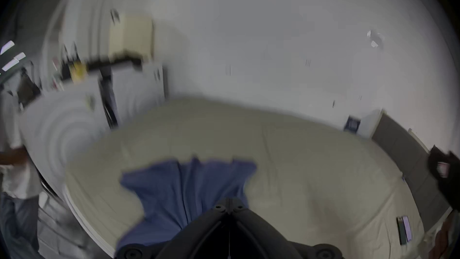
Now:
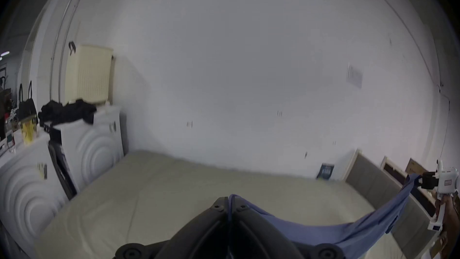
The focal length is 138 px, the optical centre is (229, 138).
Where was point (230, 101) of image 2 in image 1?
[264, 49]
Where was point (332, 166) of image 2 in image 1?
[358, 121]
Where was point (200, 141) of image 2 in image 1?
[238, 85]
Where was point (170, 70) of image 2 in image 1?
[209, 25]
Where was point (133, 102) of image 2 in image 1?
[174, 56]
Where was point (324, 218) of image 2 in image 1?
[351, 156]
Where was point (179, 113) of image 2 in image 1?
[218, 60]
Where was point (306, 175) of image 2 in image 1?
[334, 123]
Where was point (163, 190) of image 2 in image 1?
[206, 116]
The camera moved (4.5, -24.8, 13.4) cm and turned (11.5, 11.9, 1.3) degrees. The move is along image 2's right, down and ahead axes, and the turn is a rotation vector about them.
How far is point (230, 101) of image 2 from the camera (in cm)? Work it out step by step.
Match in image 1: (264, 49)
Lens distortion: too large to triangulate
Estimated depth ≈ 94.6 cm
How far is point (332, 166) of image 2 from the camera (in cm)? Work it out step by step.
Match in image 1: (358, 121)
Lens distortion: too large to triangulate
Estimated depth ≈ 109.0 cm
